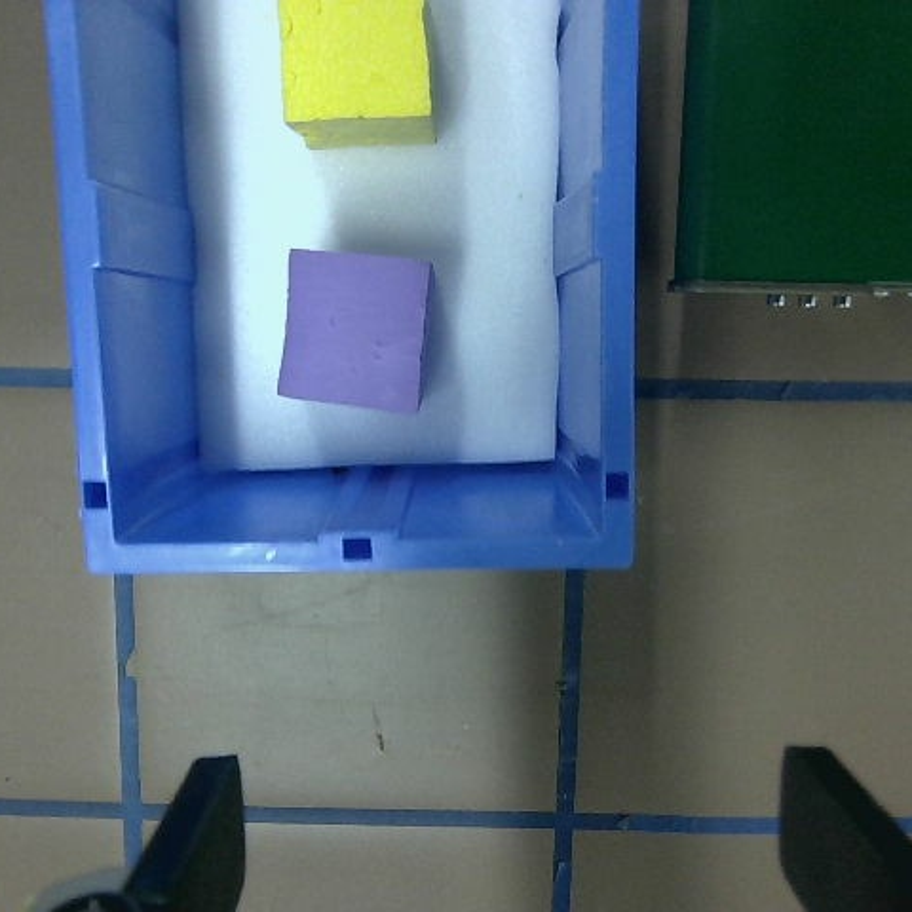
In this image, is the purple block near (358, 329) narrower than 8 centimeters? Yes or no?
Yes.
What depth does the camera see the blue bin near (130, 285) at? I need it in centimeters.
34 centimeters.
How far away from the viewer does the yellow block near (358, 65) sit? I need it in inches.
13 inches.
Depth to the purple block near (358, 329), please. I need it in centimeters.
35 centimeters.
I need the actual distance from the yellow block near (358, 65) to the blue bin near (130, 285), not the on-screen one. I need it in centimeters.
12 centimeters.
